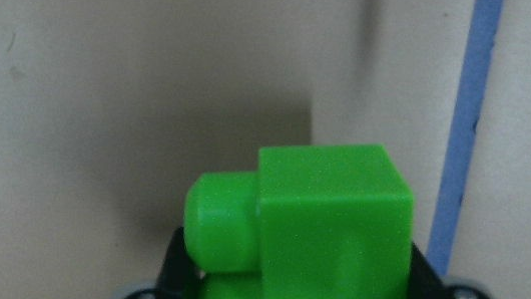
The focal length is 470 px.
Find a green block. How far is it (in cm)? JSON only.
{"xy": [300, 240], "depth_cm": 11.8}
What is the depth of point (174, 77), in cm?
16.5
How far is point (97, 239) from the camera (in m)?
0.180
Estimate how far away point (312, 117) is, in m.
0.173
